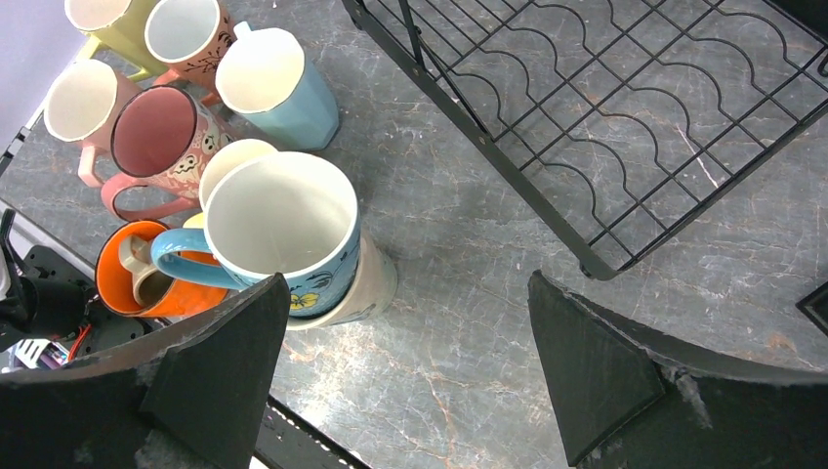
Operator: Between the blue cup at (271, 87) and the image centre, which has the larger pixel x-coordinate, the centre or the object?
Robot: the centre
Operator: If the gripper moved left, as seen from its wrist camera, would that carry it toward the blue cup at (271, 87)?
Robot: yes
